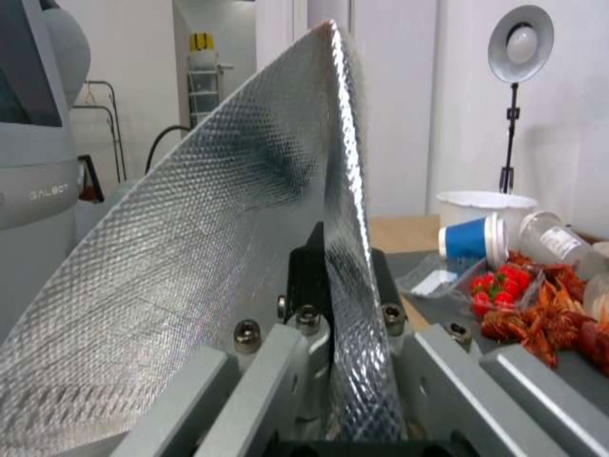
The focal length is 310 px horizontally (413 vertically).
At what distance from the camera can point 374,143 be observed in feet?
4.59

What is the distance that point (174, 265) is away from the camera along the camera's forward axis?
0.15m

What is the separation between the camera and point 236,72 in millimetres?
4165

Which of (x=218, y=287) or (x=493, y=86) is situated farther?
(x=493, y=86)

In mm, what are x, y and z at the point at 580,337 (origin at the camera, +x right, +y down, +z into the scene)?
(329, 98, 368)

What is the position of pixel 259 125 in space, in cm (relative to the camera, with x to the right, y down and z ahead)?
(-2.3, -3.8, 15.1)

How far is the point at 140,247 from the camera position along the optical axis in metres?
0.14

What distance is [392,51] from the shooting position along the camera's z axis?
52.79 inches

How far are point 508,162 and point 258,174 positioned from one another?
95.5cm

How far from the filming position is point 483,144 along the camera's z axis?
3.734ft

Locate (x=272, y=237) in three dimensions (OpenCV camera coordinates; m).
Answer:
(-0.019, 0.003, 0.175)

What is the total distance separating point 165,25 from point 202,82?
812 millimetres

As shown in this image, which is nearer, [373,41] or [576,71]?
[576,71]

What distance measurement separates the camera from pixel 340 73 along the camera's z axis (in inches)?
5.14

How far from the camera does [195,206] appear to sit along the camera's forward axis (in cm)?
15.3

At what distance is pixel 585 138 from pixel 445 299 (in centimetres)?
63.8

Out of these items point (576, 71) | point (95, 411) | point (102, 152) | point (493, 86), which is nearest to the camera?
point (95, 411)

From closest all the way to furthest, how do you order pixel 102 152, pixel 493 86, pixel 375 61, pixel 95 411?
pixel 95 411 → pixel 493 86 → pixel 375 61 → pixel 102 152

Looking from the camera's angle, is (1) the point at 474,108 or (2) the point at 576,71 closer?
(2) the point at 576,71

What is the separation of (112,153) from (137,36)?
848 millimetres

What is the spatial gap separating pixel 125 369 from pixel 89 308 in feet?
0.09

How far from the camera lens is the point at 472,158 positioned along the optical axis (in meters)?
1.20

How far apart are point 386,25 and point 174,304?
141.0 centimetres
